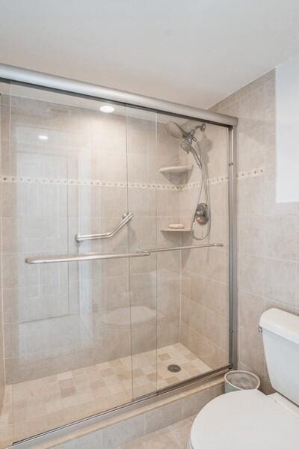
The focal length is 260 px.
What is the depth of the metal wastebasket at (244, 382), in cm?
167.7
